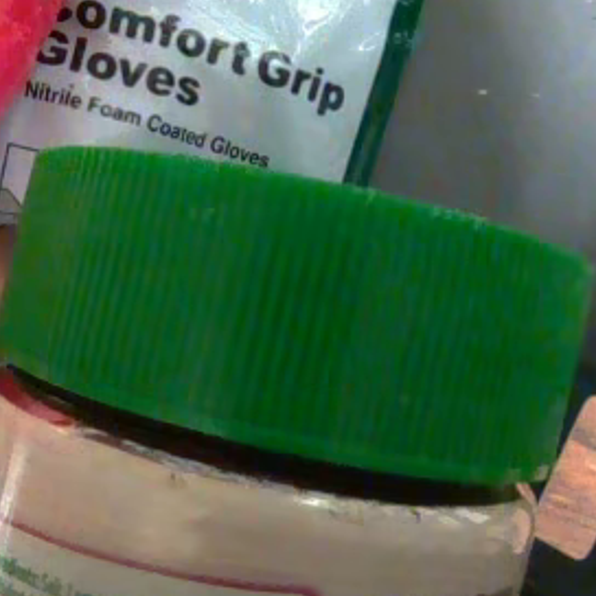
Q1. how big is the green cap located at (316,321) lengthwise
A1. around 5.6 centimeters

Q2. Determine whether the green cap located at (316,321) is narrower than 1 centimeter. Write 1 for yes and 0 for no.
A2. 0

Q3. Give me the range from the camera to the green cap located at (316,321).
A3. around 5.7 centimeters

